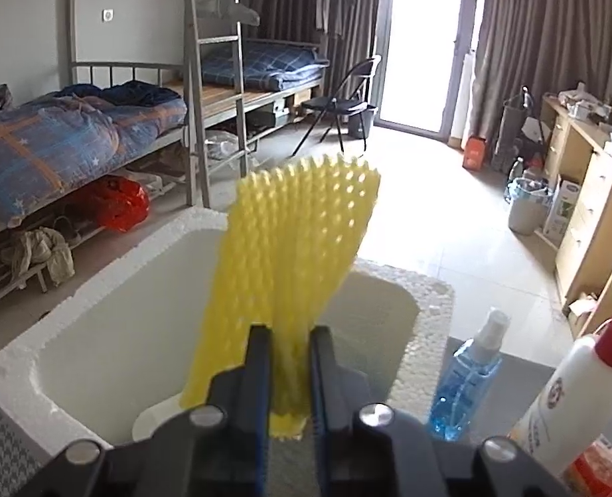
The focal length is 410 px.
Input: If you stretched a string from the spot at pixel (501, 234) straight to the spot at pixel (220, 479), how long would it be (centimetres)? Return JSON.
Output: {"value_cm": 241.9}
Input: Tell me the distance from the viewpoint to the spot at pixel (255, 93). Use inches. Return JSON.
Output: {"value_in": 103.1}
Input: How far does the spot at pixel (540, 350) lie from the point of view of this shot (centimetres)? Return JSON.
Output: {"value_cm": 142.5}
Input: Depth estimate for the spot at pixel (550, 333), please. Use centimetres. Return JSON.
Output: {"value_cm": 150.4}
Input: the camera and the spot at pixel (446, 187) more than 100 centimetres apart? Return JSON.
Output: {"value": true}
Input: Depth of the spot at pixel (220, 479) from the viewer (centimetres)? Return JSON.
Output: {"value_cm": 6.6}
